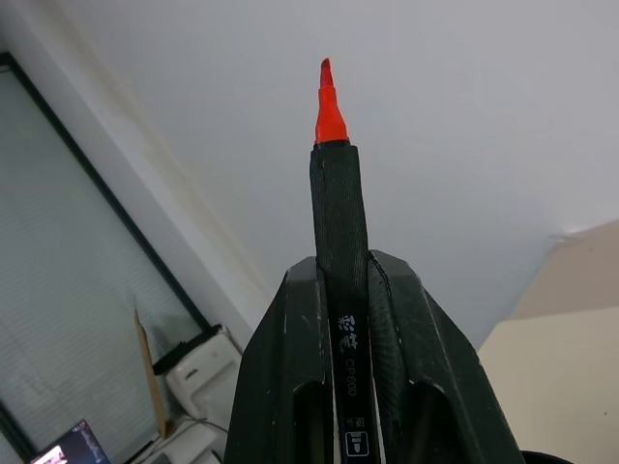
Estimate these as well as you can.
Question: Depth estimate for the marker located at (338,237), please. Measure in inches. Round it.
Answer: Roughly 4 inches

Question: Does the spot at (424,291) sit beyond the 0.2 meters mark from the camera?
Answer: No

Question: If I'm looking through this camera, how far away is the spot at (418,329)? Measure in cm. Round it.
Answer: Roughly 6 centimeters

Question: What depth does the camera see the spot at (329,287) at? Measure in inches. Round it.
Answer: Roughly 3 inches

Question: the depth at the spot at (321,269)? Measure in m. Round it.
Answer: Roughly 0.09 meters

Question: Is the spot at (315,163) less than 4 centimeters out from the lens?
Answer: No

